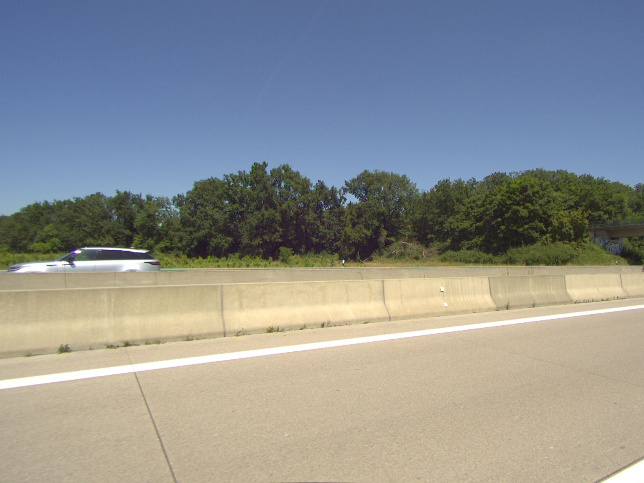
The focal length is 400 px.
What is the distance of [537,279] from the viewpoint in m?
11.5

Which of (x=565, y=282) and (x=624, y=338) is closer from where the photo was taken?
(x=624, y=338)

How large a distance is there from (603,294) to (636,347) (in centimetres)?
789

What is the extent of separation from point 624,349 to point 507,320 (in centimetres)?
240

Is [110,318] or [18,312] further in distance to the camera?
[110,318]

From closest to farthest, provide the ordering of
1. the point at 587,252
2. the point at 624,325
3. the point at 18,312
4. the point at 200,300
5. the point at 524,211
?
the point at 18,312, the point at 200,300, the point at 624,325, the point at 587,252, the point at 524,211

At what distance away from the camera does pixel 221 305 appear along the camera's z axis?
6.65 meters

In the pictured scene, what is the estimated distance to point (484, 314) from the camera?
8.84 meters

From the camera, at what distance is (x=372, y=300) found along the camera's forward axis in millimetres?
8283

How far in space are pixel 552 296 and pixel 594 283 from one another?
2823 mm

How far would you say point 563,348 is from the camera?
601 cm

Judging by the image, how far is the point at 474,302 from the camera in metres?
9.80

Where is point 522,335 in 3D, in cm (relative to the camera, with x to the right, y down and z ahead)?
(347, 157, 689)

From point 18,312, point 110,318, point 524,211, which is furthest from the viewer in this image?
point 524,211

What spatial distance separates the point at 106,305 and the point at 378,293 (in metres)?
5.12

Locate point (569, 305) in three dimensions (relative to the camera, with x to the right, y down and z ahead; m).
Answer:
(6.57, 1.64, 10.62)

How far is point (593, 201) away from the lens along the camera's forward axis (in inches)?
2930

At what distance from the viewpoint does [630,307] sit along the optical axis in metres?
10.4

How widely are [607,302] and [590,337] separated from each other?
568cm

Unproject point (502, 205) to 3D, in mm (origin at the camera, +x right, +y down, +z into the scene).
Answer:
(31979, -6212, 70828)

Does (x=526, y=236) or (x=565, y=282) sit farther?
(x=526, y=236)

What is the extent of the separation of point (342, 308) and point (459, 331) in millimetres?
2195

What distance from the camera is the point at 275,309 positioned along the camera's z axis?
7133mm
